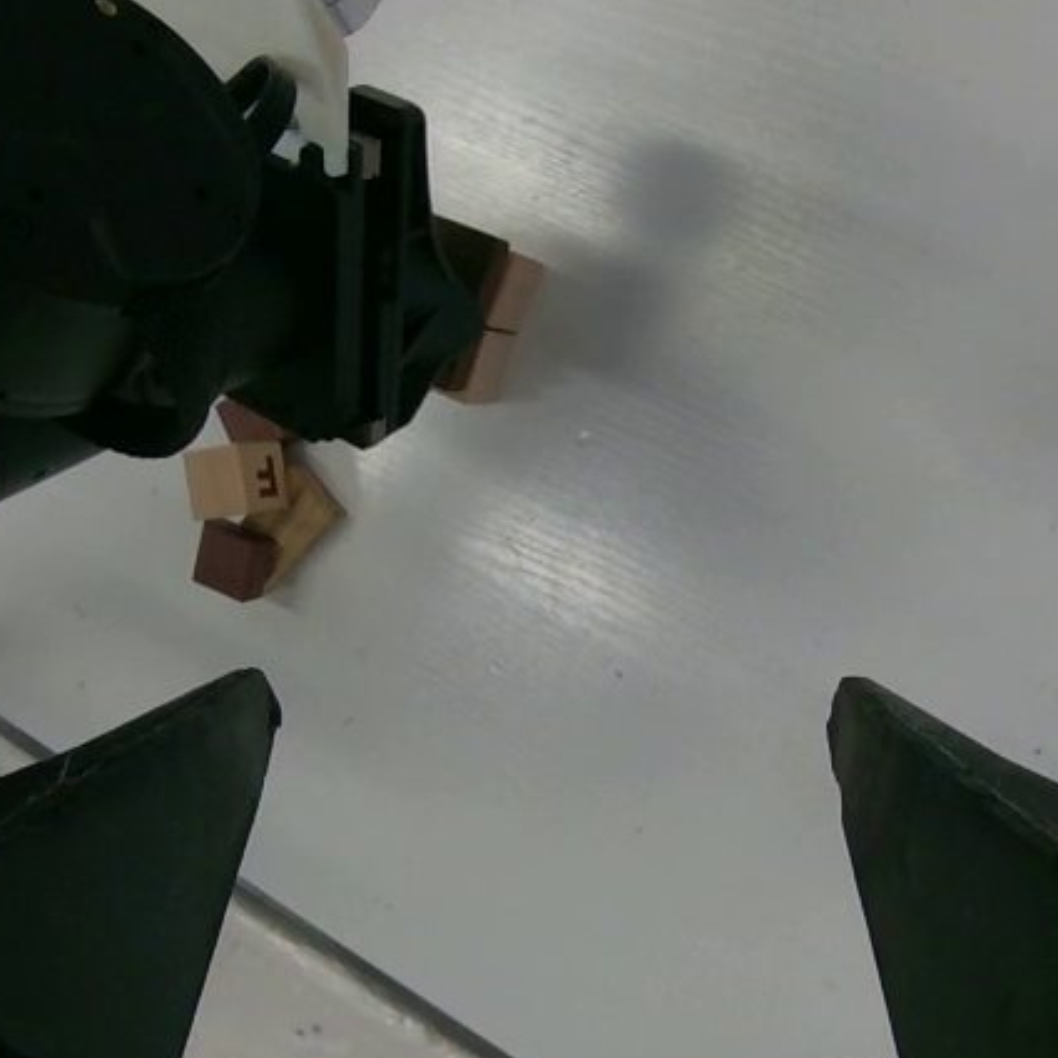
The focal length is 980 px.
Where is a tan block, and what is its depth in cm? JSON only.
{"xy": [309, 516], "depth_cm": 43.7}
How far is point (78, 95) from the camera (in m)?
0.150
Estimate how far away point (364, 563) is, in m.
0.446
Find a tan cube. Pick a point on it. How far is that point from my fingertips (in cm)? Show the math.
Where the fingertips would meet: at (547, 694), depth ≈ 14.9 cm
Tan cube: at (232, 479), depth ≈ 41.2 cm
Ahead = object depth - fingertip depth = 41.2 - 14.9 = 26.3 cm
Right of the fingertips ≈ -14.2 cm
Down from the fingertips ≈ -5.8 cm
Distance = sqrt(ahead^2 + right^2 + down^2) = sqrt(26.3^2 + (-14.2)^2 + (-5.8)^2) = 30.4 cm
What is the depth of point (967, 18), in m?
0.336
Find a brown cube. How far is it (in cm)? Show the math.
Position in the image: (240, 558)
Edges: (200, 547), (267, 574)
Span in pixels = sqrt((267 - 200)^2 + (574 - 547)^2) = 72 px
True span ≈ 3.2 cm
Distance = focal length * true span / span in pixels = 980 * 3.2 / 72 = 43.6 cm
